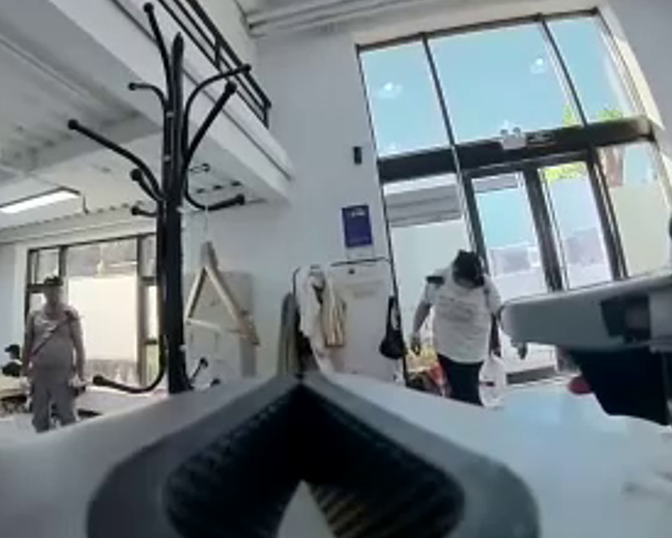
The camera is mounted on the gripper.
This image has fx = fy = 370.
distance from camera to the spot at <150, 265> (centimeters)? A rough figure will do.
It's roughly 421 cm from the lens.
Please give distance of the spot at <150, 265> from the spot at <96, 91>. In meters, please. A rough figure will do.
The distance is about 2.68 m.
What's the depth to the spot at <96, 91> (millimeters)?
Somewhere near 1874 mm.
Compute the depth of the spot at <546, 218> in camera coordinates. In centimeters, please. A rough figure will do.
Roughly 375 cm.
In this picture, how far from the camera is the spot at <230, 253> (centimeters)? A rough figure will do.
About 399 cm from the camera.
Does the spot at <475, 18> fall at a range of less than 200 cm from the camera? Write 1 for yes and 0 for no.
0
